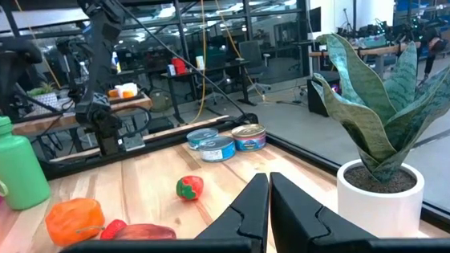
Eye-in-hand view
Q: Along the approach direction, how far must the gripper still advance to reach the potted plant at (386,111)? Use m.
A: The potted plant at (386,111): 0.16 metres.
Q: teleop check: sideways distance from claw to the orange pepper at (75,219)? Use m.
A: 0.26 metres to the left or so.
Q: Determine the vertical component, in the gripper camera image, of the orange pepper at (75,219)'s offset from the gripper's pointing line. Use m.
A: Roughly 0.18 metres down.
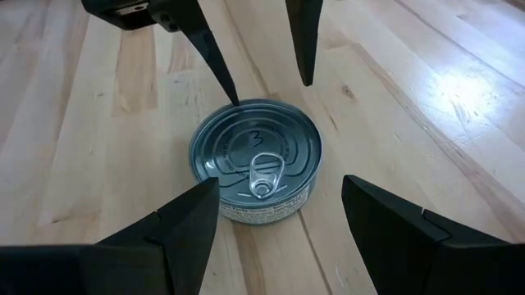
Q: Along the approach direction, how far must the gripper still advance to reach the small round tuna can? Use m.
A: The small round tuna can: 0.07 metres.
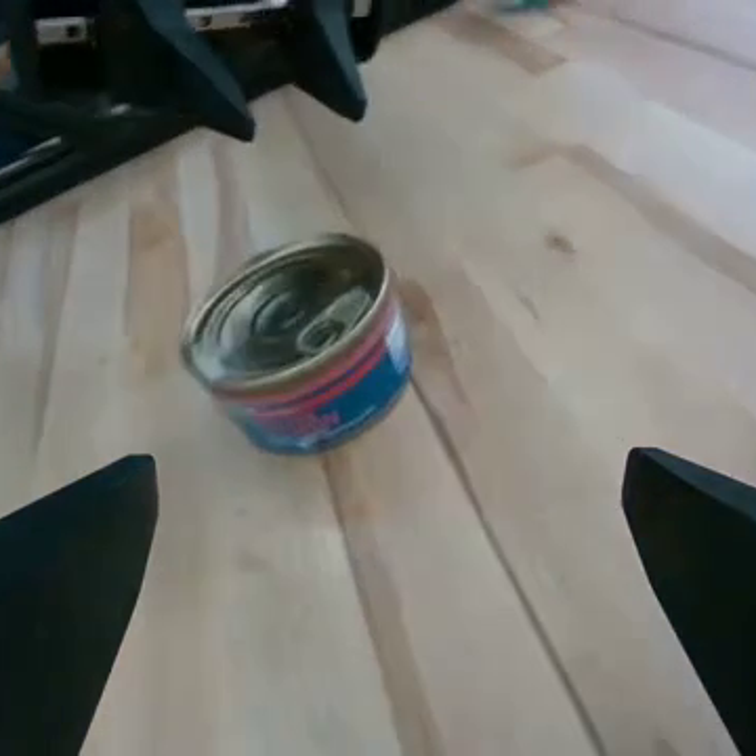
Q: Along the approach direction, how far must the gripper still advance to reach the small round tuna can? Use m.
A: The small round tuna can: 0.13 metres.
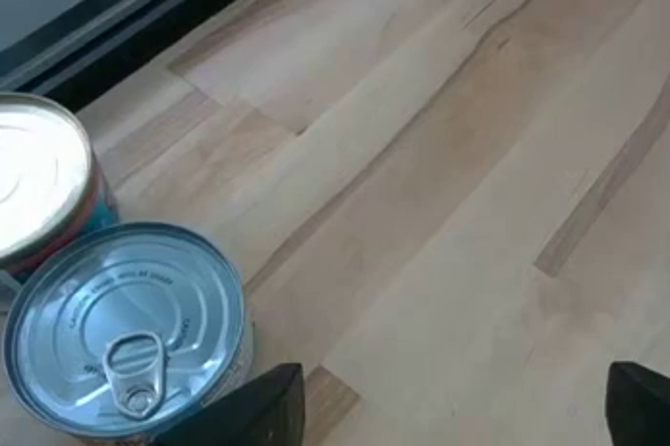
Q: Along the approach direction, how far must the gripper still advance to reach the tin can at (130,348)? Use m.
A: The tin can at (130,348): 0.10 metres.
